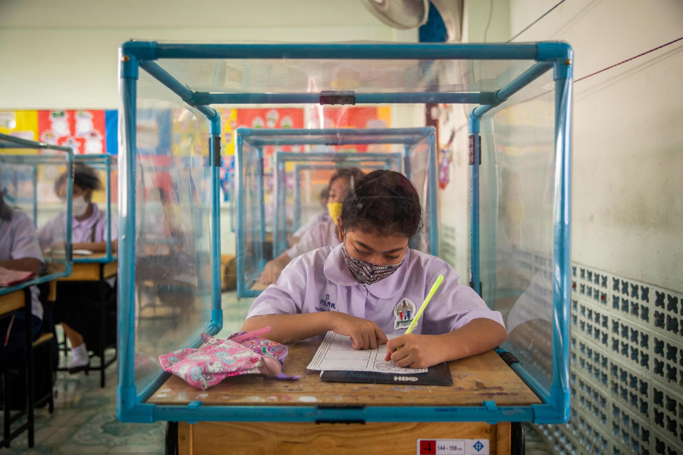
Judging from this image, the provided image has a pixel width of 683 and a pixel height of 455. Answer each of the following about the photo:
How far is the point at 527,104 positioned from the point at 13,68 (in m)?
5.79

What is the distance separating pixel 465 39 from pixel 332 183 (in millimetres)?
1429

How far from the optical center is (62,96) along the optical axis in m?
5.13

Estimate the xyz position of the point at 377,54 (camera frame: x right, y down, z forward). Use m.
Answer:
(0.07, -0.32, 0.87)

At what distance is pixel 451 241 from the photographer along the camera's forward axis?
257 cm

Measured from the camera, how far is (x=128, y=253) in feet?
2.64

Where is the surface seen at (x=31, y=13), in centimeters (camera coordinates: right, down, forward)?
(-329, -228, 493)

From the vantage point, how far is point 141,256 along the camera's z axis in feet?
2.92

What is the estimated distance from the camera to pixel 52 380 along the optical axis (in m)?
2.44

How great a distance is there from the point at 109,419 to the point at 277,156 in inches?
61.2

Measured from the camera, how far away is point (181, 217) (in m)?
1.16

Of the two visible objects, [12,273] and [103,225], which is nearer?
[12,273]

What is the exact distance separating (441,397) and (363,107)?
101 cm

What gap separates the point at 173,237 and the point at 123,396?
42 cm

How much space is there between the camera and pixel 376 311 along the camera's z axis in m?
1.17

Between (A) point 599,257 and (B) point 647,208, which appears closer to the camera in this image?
(B) point 647,208

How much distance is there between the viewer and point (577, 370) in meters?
1.69

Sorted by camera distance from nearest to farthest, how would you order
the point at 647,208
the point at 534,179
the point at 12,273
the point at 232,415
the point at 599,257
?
the point at 232,415
the point at 534,179
the point at 647,208
the point at 599,257
the point at 12,273

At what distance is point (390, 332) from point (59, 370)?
266cm

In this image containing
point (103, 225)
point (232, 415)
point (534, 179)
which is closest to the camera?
point (232, 415)

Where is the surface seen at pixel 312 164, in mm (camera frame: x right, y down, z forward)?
(-144, -313, 2295)

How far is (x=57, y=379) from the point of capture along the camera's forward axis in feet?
9.27

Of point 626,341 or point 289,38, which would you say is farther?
point 289,38
